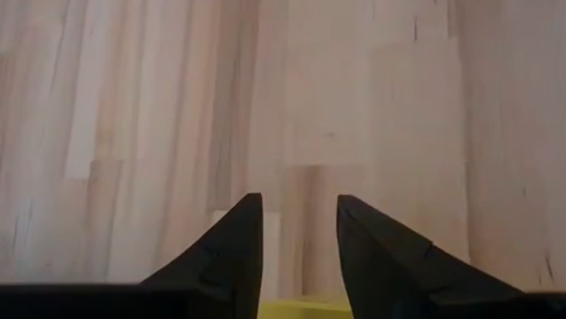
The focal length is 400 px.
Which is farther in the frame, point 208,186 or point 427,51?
point 208,186

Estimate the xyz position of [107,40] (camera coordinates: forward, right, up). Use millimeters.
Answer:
(284, -128, 87)

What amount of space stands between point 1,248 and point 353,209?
293 millimetres

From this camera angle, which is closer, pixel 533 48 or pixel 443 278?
pixel 443 278

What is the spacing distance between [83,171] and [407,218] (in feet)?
0.696

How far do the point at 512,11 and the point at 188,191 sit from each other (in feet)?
0.655

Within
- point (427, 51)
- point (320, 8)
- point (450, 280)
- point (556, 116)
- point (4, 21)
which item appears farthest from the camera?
point (4, 21)

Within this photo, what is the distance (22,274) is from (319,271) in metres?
0.210

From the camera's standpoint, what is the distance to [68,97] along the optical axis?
28.7cm

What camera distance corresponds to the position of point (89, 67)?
28.5 cm

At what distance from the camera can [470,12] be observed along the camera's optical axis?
20.5 centimetres

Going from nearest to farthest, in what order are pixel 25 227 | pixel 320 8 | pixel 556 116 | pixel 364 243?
pixel 364 243, pixel 556 116, pixel 320 8, pixel 25 227

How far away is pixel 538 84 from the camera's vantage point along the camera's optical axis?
0.620 feet

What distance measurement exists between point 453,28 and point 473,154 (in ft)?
0.219

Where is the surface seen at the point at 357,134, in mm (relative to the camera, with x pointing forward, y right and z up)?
(213, 39, 13)

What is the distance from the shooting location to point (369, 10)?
223mm

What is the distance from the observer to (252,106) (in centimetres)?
23.6

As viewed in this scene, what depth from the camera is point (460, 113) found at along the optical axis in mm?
198

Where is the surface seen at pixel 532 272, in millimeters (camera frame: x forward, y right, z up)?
(178, 109, -50)

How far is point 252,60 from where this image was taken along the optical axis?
0.241 m

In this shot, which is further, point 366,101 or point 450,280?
point 366,101

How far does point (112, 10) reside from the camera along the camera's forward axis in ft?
0.943

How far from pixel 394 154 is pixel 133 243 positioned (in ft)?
0.541
